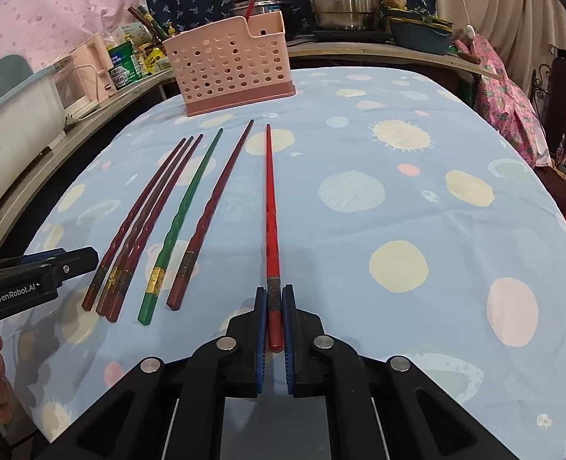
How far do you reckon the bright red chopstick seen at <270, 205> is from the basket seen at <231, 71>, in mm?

269 mm.

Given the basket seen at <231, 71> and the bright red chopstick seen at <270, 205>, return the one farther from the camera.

The basket.

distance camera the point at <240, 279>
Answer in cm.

14.1 cm.

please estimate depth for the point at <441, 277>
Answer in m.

0.117 m.

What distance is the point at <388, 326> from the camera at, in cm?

10.7 cm.

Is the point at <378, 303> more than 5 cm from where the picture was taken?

Yes.

